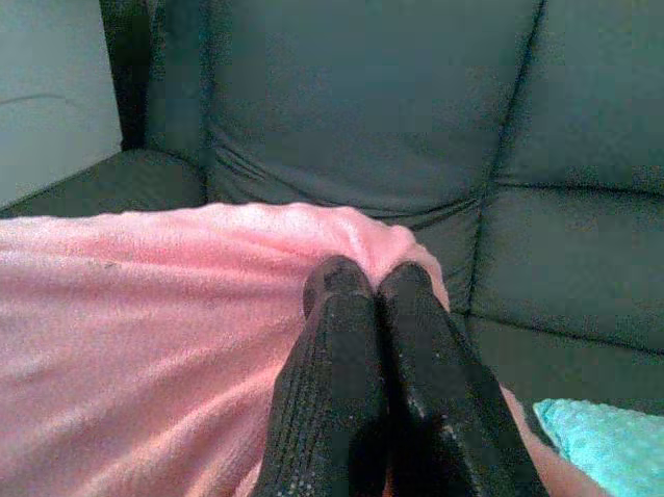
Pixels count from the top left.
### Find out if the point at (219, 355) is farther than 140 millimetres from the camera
Nope.

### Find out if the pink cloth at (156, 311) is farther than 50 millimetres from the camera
Yep.

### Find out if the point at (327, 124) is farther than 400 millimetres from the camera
Yep.

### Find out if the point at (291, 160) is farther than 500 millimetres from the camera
Yep.

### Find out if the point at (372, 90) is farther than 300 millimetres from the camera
Yep.

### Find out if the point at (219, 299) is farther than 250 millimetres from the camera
Nope.

